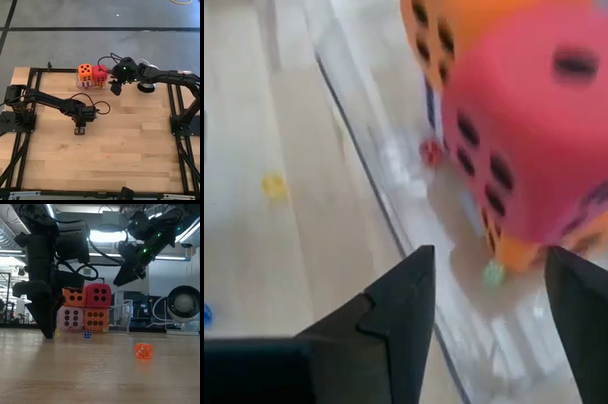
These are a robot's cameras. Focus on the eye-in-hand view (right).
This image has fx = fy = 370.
the red die at [563, 107] forward separation from the fingertips along the tool axis (inches): 1.4
L/R of the red die at [563, 107] w.r.t. gripper: right
Fingers up or down in cam image for the red die at [563, 107]: up
